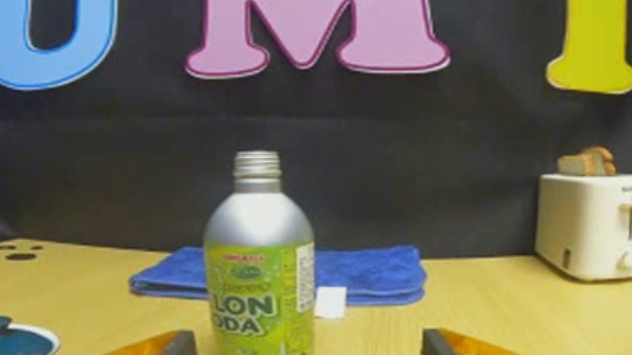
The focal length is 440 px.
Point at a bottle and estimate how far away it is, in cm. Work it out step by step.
Position in the image: (258, 229)
Opposite edges: (207, 275), (314, 273)
Size in pixels = √((314 − 207)² + (275 − 273)²) = 107 px
Actual size ≈ 6.1 cm
Depth = focal length × actual size / size in pixels = 440 × 6.1 / 107 = 25.1 cm
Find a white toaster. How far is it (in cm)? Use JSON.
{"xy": [598, 208], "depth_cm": 41.6}
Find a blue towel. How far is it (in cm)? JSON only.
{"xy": [381, 273], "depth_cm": 47.4}
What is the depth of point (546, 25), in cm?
51.4
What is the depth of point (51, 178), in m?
0.641
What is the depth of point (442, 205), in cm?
58.4
